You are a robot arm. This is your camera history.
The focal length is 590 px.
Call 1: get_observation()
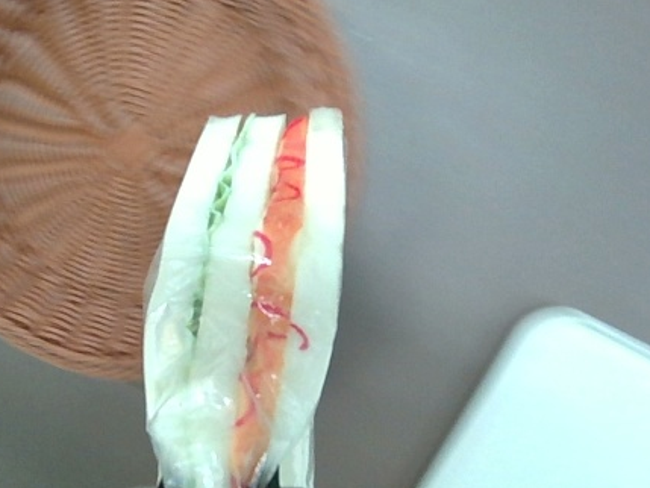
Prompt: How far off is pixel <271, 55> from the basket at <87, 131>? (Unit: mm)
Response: 136 mm

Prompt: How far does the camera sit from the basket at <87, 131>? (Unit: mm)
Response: 393 mm

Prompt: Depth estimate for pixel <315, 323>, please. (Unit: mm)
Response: 142 mm

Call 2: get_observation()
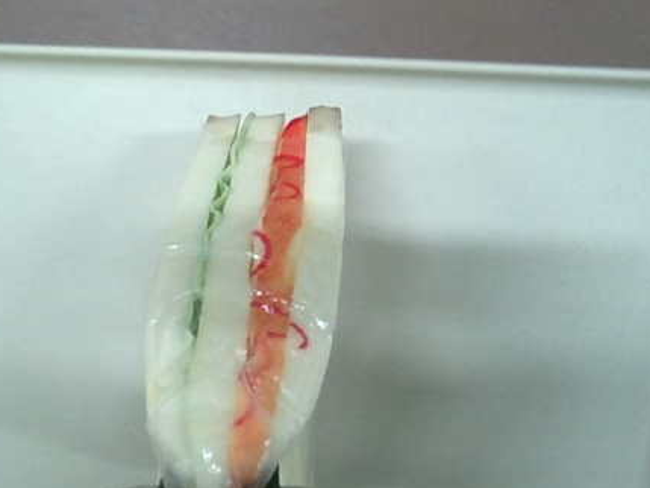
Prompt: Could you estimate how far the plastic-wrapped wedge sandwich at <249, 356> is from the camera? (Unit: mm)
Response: 133 mm

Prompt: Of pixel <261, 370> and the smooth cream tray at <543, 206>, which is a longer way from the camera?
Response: the smooth cream tray at <543, 206>

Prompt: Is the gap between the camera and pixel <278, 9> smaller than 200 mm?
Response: no

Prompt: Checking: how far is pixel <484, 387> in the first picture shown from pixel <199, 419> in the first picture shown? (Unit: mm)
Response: 331 mm

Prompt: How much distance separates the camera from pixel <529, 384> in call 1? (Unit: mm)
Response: 419 mm

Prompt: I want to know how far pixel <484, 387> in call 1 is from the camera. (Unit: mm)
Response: 421 mm

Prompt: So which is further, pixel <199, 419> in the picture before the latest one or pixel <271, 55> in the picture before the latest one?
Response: pixel <271, 55> in the picture before the latest one

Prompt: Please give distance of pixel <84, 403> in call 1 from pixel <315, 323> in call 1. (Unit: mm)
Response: 358 mm

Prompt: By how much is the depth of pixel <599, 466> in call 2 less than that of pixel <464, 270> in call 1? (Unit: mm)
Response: 135 mm

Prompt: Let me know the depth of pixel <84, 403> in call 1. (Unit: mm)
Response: 432 mm

